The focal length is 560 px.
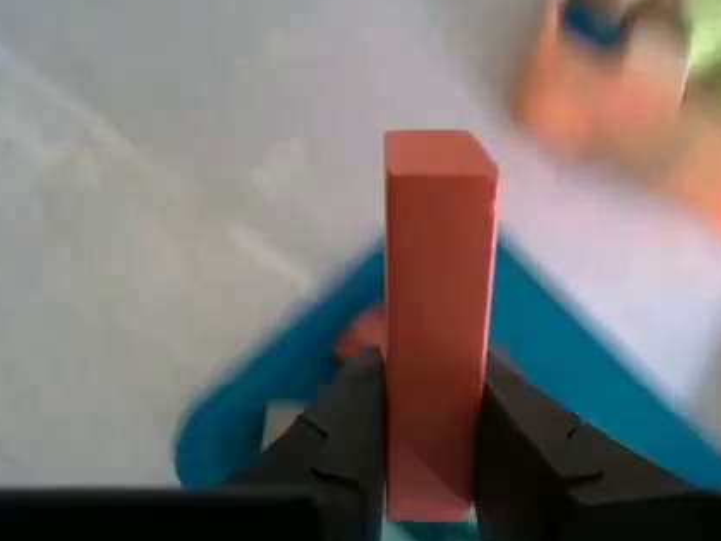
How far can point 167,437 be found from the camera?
0.725 ft

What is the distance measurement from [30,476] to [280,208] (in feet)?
0.480

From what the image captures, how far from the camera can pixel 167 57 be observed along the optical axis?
0.274 metres

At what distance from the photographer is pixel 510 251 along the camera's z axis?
0.194m

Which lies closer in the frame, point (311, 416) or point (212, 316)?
point (311, 416)

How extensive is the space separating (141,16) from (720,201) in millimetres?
298

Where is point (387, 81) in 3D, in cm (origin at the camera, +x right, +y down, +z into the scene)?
(1.4, -9.6, 28.6)

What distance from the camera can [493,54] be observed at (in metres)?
0.300

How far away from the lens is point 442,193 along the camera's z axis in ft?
0.240

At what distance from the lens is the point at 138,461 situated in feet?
0.712

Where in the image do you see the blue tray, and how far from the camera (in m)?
(577,376), 0.202 m

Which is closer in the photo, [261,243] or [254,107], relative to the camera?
[261,243]

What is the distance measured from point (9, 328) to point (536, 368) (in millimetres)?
210

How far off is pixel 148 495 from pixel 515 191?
0.860 ft

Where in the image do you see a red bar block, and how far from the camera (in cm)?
[436,267], 7.6 cm

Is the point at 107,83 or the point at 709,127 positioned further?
the point at 107,83

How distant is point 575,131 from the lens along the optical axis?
266 mm

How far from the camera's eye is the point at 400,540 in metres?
0.192

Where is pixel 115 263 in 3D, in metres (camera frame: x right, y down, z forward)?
(-0.105, -0.003, 0.240)
